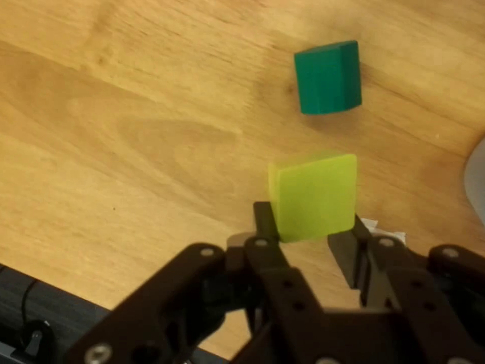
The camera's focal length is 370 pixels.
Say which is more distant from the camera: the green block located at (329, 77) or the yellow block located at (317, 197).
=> green block
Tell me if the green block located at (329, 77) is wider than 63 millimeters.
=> no
